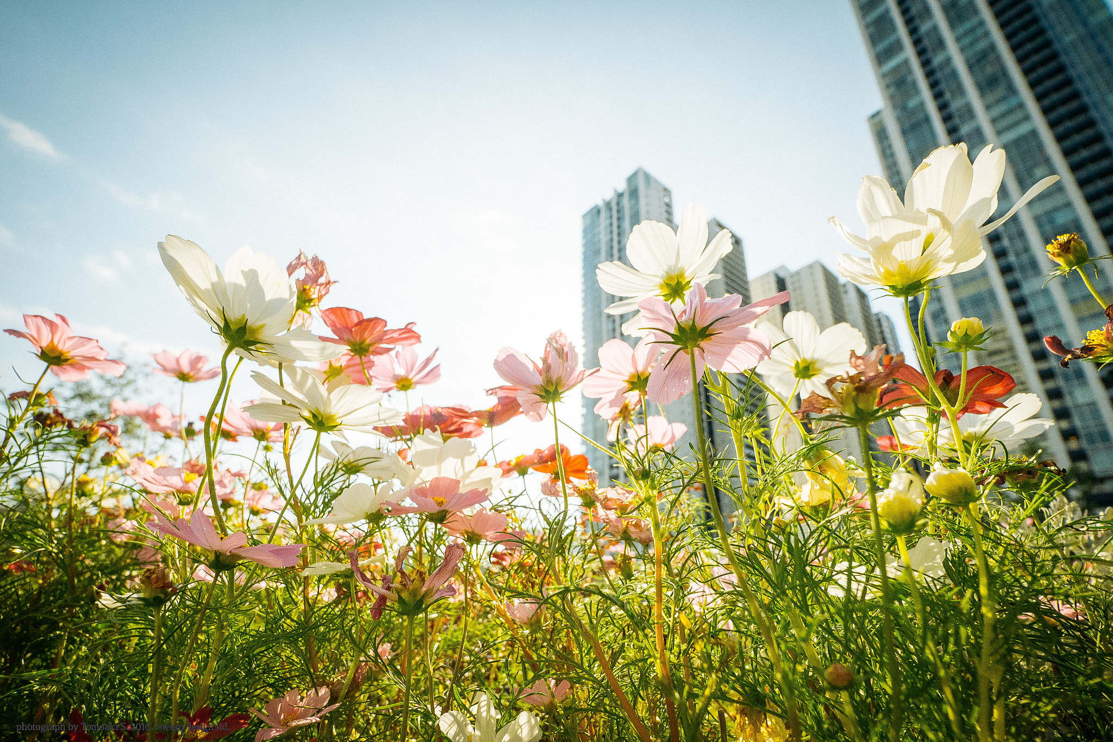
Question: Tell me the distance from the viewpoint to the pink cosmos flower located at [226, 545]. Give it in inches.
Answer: About 8.9 inches from the camera.

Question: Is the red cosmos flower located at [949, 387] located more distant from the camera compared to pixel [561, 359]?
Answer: No

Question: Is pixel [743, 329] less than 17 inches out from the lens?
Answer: Yes

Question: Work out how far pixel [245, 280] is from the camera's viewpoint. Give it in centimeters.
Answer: About 25.5 centimeters from the camera.

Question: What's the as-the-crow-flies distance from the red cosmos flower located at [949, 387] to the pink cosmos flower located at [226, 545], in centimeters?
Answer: That's roughly 31.7 centimeters.

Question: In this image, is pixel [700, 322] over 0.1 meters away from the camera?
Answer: Yes

